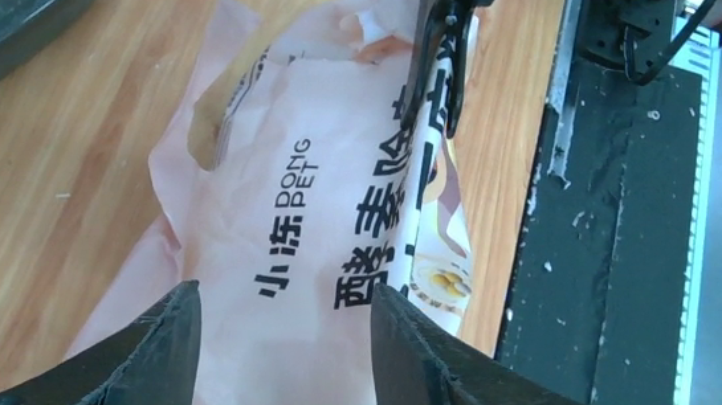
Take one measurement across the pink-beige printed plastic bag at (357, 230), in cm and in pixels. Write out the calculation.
Real size ≈ 14.1 cm
Edge pixels: (157, 147), (469, 276)
Size in pixels = √((469 − 157)² + (276 − 147)²) = 338 px
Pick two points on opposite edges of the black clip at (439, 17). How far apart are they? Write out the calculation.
Real size ≈ 1.9 cm
Edge pixels: (418, 15), (469, 22)
Size in pixels = √((469 − 418)² + (22 − 15)²) = 51 px
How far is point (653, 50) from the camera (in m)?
0.425
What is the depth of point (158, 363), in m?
0.099
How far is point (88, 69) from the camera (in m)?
0.356
